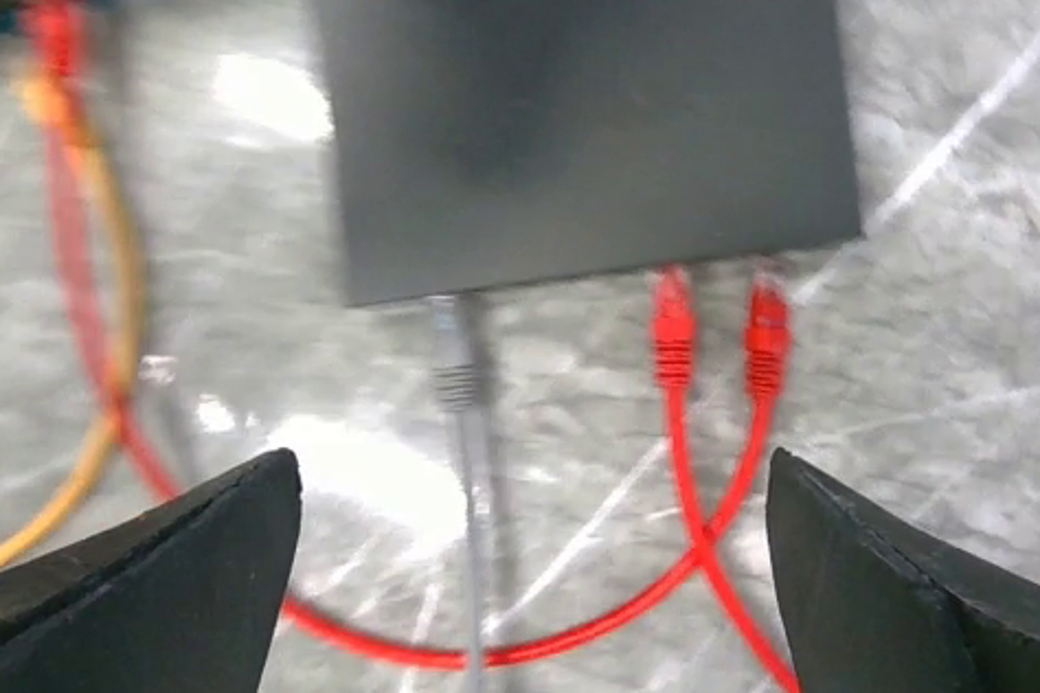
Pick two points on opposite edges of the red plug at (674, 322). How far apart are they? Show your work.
Actual size ~ 3.7 cm
Endpoints: (674, 268), (674, 389)
Apparent size = 389 - 268 = 121 px
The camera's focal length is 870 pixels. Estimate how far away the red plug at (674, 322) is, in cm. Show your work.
Distance = focal length * actual size / apparent size = 870 * 3.7 / 121 = 26.6 cm
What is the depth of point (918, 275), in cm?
27.2
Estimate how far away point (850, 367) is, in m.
0.275
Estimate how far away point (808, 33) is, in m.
0.250
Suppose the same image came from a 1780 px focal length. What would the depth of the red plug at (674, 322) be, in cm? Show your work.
Distance = focal length * actual size / apparent size = 1780 * 3.7 / 121 = 54.4 cm
